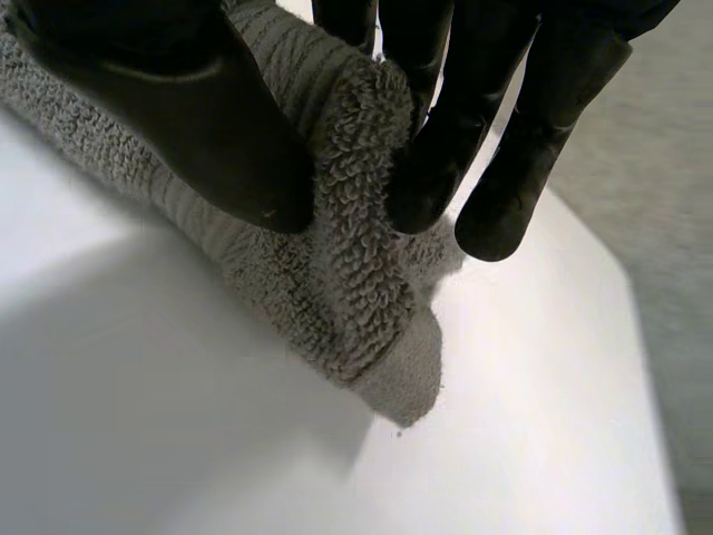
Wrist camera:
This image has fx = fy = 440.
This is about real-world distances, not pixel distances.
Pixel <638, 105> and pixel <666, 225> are 15.4 cm apart.
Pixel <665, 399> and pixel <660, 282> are 18.6 cm apart.
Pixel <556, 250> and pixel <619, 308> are 9.5 cm apart.
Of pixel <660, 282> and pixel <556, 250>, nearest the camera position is pixel <556, 250>.
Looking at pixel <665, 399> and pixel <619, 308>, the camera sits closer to pixel <619, 308>.
